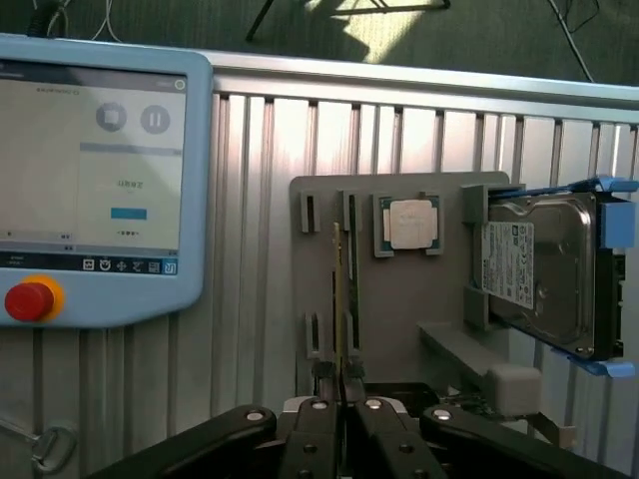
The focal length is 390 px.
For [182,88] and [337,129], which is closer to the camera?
[182,88]

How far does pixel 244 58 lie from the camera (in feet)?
1.143

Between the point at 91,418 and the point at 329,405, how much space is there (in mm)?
349

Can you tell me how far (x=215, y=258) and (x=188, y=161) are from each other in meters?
0.092

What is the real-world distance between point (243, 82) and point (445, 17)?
3.695ft

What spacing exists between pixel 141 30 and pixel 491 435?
53.00 inches

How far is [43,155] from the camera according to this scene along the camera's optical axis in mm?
312

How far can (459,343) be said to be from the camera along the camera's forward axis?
31.9cm

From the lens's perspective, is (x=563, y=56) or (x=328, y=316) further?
(x=563, y=56)

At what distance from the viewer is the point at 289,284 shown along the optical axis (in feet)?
1.192

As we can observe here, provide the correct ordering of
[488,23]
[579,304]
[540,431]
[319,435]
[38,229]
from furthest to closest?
[488,23], [38,229], [540,431], [579,304], [319,435]

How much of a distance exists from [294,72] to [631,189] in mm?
269

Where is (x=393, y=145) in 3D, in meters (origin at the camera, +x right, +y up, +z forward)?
(0.071, 0.093, 0.368)

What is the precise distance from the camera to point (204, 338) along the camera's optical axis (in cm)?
36.2

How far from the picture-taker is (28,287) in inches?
11.32

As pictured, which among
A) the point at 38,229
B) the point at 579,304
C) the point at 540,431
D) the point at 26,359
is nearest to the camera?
the point at 579,304

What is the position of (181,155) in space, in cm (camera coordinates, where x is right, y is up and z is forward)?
(-11.2, 7.3, 31.9)

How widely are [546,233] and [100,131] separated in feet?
1.126

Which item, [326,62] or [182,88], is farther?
[326,62]

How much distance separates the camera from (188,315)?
0.359 m

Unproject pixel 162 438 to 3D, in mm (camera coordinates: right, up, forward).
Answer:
(-146, -182, 365)

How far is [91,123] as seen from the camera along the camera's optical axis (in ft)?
1.030

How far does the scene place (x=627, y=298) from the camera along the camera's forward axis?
39.7cm
